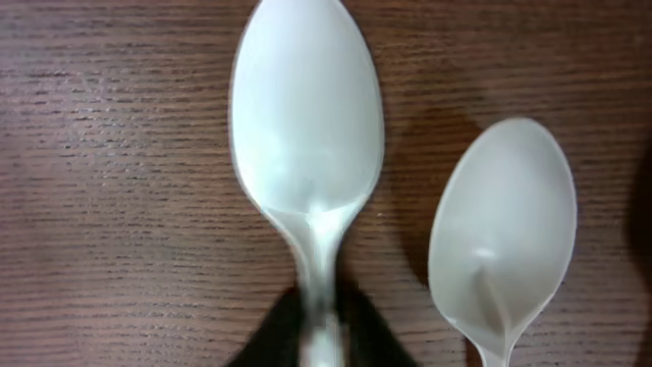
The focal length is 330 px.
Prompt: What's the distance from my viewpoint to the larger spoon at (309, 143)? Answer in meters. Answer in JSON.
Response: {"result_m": 0.083}

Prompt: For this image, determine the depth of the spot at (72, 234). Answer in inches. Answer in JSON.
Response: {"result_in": 3.7}

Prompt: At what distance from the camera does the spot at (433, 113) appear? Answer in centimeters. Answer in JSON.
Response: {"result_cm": 8.5}

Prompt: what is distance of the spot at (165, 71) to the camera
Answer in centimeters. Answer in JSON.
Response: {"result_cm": 8.3}

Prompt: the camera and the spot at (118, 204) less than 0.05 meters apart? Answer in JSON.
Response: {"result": false}

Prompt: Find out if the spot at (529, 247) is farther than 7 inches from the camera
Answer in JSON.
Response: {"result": false}

